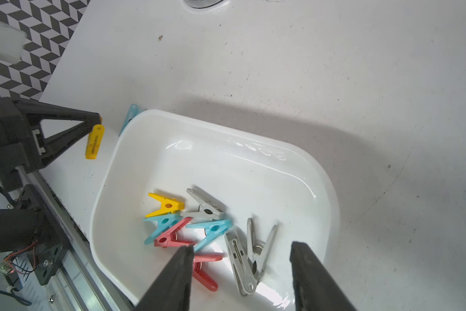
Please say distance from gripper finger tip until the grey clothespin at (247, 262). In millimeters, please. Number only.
133
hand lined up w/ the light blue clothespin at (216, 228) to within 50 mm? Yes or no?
no
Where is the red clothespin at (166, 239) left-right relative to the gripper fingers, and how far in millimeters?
left 72
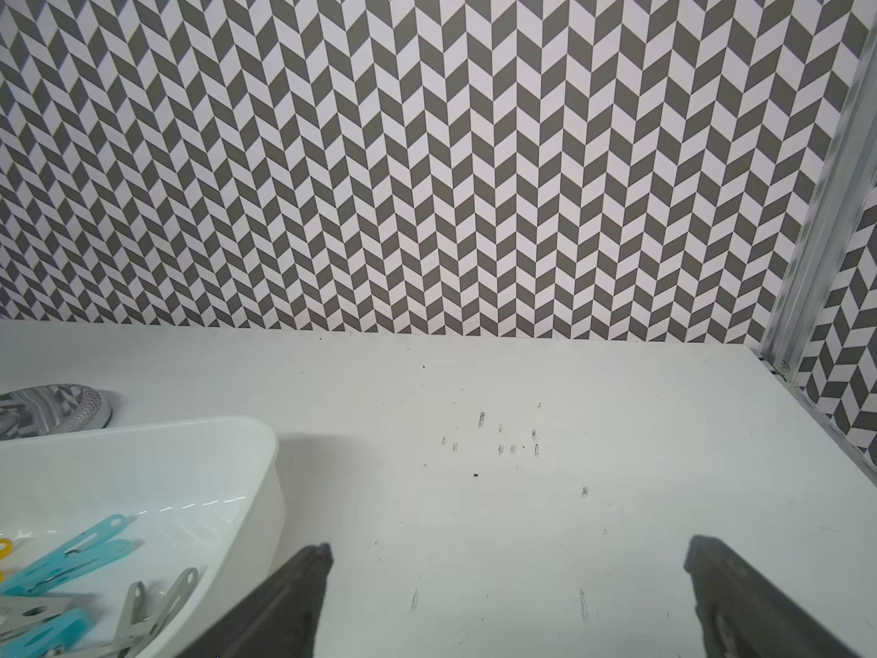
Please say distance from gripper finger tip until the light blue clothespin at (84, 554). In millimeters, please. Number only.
316
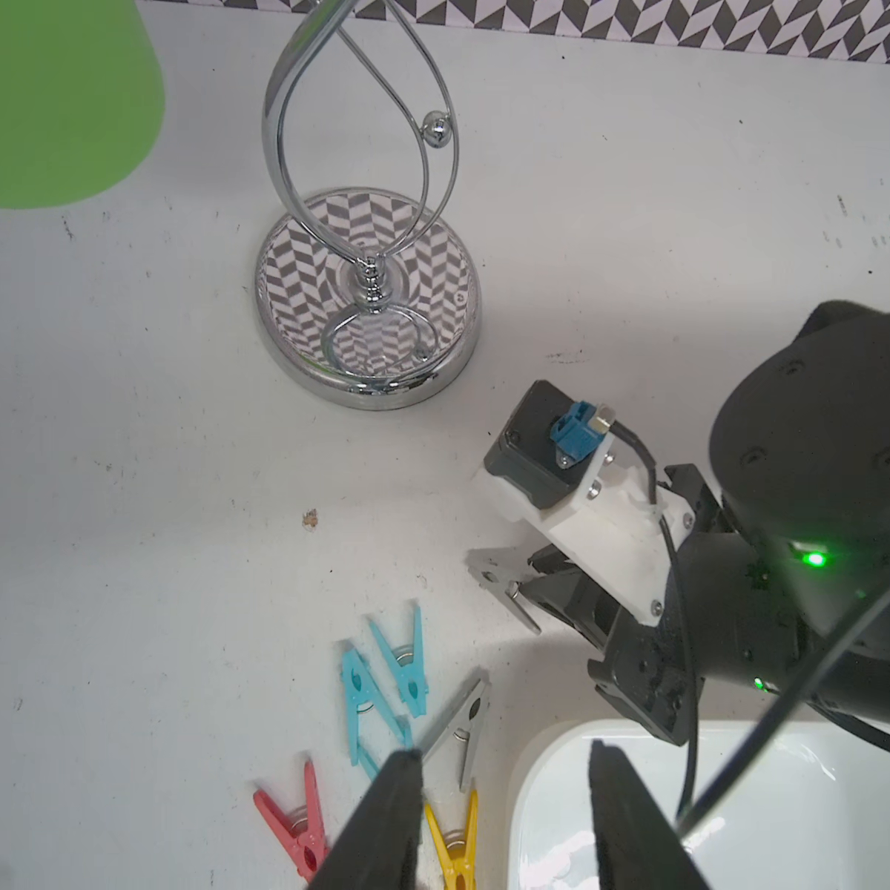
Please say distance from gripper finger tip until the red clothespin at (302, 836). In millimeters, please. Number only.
227
